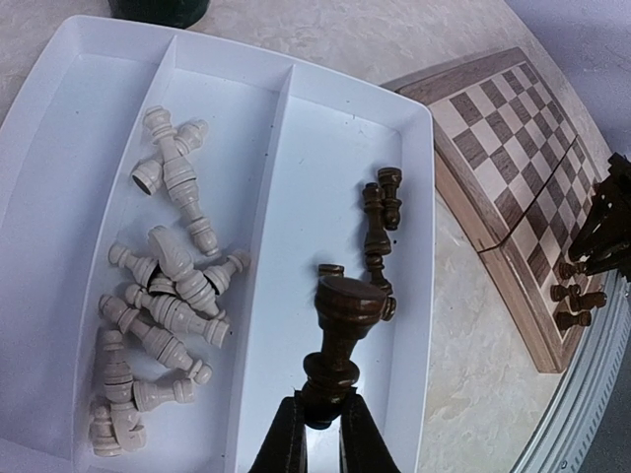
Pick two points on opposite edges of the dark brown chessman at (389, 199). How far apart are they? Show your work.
Real size: about 4.3 cm
Edges: (389, 168), (389, 230)
Size in the image = 230 - 168 = 62 px
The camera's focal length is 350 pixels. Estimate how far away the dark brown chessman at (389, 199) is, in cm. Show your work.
Depth = focal length * real size / size in the image = 350 * 4.3 / 62 = 24.3 cm
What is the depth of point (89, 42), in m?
0.18
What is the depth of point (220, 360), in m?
0.18
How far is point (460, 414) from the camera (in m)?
0.23
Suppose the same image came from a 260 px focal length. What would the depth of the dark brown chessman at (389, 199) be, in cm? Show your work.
Depth = focal length * real size / size in the image = 260 * 4.3 / 62 = 18.0 cm
